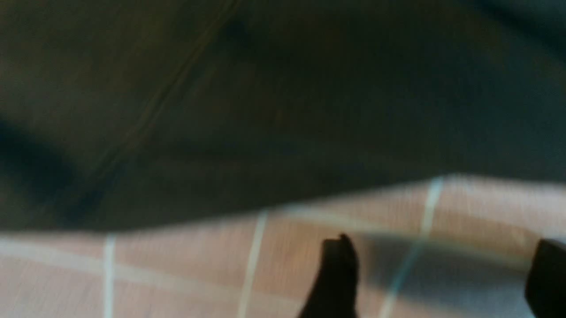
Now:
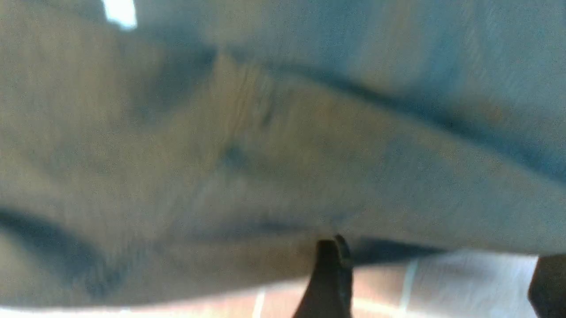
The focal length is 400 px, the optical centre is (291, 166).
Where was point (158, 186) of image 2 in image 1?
[144, 65]
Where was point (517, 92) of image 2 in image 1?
out of view
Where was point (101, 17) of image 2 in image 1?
out of view
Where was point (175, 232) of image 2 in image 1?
[167, 121]
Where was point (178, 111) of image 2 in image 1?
out of view
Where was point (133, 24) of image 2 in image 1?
out of view
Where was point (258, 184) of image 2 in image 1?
[260, 62]
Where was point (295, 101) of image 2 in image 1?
out of view
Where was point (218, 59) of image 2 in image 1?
out of view
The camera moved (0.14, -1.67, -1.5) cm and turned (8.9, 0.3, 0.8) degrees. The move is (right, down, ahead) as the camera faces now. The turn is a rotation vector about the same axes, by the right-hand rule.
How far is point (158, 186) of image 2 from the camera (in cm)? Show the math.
Same point in image 1: (144, 65)
Lens distortion: small
Corrected for the turn = (144, 65) rotated by (-8.9, -0.3, -0.8) degrees = (145, 131)
Shift in y = 131 - 186 = -55 px
Pixels from centre = 131 - 166 = -35 px
Depth = (focal length · move down - pixels from centre · move ahead) / shift = (400 · (-1.67) - (-35) · (-1.5)) / (-55) = (-668 - 52.5) / (-55) = -720.5 / (-55) = 13.1 cm
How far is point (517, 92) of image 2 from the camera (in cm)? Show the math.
Same point in image 1: out of view, so can't triangulate
Depth by eye ≈ 11.8 cm
